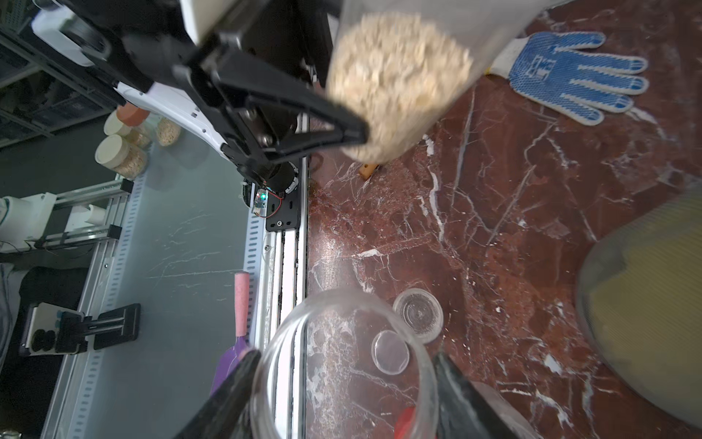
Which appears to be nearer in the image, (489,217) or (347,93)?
(347,93)

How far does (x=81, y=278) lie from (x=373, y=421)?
82.4 centimetres

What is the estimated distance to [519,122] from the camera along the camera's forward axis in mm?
406

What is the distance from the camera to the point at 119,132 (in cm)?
62.0

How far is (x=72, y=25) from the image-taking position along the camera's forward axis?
7.66 inches

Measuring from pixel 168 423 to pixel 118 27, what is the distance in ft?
1.819

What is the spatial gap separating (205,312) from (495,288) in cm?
50.6

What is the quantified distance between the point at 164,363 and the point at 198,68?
546 millimetres

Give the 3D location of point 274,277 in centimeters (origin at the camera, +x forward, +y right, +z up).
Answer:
(46.0, -12.8, -9.8)

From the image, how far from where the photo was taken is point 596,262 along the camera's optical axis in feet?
0.944

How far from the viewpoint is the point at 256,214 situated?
1.633 feet

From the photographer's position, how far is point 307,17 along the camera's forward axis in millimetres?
160

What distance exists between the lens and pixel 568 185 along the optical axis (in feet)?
1.177

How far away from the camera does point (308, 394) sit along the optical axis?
1.264ft

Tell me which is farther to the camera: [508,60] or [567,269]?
[508,60]

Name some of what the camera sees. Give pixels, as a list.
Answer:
- clear round lid (353, 383)

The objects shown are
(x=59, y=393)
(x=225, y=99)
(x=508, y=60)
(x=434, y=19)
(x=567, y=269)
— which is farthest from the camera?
(x=59, y=393)

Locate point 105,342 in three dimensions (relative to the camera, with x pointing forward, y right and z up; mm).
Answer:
(514, -495, -236)
